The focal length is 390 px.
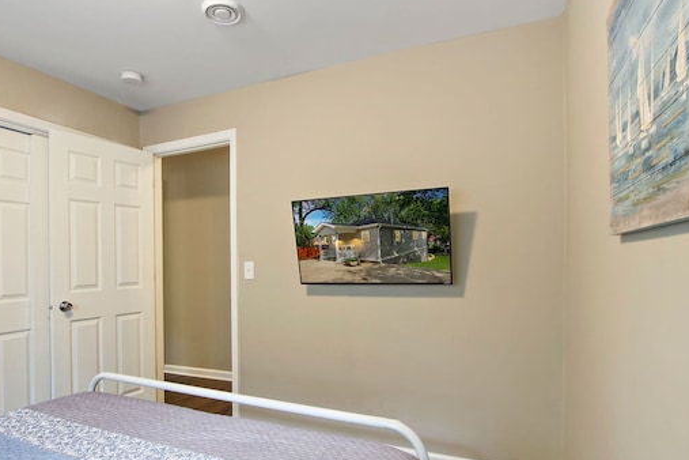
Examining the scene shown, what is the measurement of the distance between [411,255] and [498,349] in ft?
2.17

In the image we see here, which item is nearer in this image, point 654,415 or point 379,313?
point 654,415

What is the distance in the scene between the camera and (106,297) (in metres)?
2.54

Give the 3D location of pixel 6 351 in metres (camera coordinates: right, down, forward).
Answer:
(-1.98, 0.71, 2.07)

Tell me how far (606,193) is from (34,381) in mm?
3022

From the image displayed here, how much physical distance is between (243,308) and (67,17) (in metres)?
1.88

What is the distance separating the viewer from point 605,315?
1273 millimetres

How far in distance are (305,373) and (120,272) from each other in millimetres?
1506

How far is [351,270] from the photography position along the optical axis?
2270 mm

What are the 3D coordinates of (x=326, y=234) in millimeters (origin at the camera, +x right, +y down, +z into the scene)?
(-113, 35, 2304)

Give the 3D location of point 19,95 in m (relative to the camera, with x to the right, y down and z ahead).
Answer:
(-1.97, -0.81, 2.24)

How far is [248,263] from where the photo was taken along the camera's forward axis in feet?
8.62

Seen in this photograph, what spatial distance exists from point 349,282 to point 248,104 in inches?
56.0

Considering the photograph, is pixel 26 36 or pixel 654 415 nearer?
pixel 654 415

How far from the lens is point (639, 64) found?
0.90m

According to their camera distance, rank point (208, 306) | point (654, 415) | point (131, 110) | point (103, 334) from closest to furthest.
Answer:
point (654, 415) < point (103, 334) < point (131, 110) < point (208, 306)

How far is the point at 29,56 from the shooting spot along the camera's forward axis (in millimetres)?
2187

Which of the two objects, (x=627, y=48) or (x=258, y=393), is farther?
(x=258, y=393)

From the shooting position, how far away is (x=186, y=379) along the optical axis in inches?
152

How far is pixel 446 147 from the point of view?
2229 millimetres

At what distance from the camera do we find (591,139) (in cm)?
145

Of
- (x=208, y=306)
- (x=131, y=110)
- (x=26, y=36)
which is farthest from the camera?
(x=208, y=306)

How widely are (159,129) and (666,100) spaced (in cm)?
306
